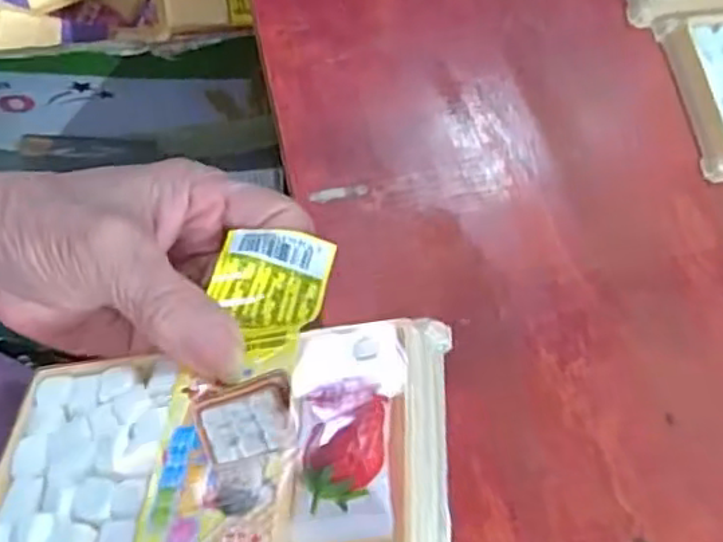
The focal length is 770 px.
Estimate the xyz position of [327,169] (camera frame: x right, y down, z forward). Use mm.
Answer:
(-15, -43, 323)

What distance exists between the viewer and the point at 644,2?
36.4cm

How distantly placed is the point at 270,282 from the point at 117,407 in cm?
6.1

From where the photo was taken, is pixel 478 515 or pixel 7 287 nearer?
pixel 7 287

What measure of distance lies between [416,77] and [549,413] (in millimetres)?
151

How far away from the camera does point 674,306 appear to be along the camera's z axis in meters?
0.329

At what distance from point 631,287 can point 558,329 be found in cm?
3.7

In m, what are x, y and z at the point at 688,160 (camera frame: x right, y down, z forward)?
(0.141, -0.049, 0.351)

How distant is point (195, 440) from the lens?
0.208 m

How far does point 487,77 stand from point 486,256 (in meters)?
0.084

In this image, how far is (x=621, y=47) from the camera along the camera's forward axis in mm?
367

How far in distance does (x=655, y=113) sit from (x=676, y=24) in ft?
0.145

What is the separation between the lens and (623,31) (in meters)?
0.370

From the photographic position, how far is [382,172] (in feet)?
1.075

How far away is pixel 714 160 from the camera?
347 mm

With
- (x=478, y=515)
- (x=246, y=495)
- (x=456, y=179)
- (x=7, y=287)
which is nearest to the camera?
(x=246, y=495)

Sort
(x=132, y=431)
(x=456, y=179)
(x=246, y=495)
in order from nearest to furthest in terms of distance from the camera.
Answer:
(x=246, y=495), (x=132, y=431), (x=456, y=179)

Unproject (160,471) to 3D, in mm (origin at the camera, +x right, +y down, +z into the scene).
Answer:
(-54, 54, 204)

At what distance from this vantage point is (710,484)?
0.309m

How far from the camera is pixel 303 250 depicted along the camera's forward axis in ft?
0.821

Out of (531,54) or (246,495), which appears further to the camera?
(531,54)

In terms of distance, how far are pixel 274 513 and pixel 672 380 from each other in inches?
7.70

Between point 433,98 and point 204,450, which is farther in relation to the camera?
point 433,98
